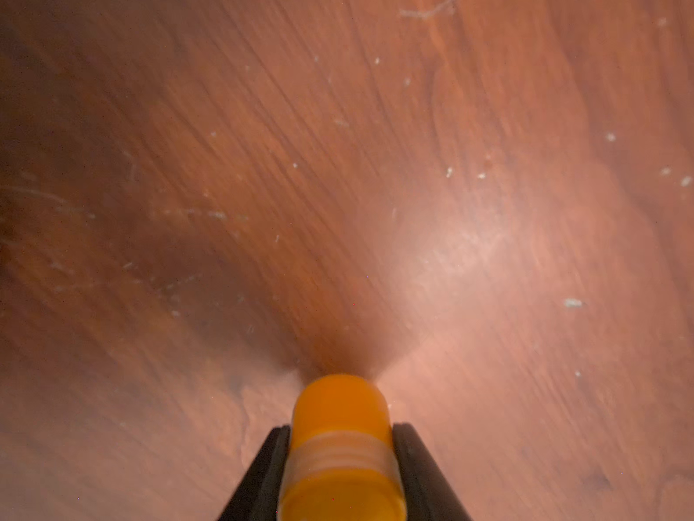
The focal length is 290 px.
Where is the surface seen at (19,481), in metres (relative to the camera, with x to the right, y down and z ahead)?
(-0.155, 0.098, 0.135)

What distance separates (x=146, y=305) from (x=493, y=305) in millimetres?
125

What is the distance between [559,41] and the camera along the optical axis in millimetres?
81

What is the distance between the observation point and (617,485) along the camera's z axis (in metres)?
0.142

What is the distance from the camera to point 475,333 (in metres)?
0.111

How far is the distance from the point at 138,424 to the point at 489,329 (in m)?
0.148

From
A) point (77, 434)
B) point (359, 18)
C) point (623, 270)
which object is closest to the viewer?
point (359, 18)

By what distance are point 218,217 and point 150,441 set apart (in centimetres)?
10.3

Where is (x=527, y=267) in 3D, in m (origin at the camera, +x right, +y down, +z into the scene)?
(0.062, 0.003, 0.102)

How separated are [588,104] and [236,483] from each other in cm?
19.3

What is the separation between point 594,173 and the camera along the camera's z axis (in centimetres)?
9.2

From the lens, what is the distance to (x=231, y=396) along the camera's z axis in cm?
11.8

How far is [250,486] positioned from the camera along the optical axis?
6.6cm

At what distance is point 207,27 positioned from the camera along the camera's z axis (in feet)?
0.254

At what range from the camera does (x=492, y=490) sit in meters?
0.142

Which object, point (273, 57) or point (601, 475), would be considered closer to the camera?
point (273, 57)

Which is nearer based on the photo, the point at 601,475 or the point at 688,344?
the point at 688,344

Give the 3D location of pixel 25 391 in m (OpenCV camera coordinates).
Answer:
(-0.130, 0.050, 0.116)

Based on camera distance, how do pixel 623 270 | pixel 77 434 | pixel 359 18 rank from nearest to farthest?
pixel 359 18 < pixel 623 270 < pixel 77 434

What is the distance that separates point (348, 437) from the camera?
0.072m

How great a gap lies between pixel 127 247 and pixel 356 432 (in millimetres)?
90

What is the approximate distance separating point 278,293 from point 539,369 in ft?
0.347
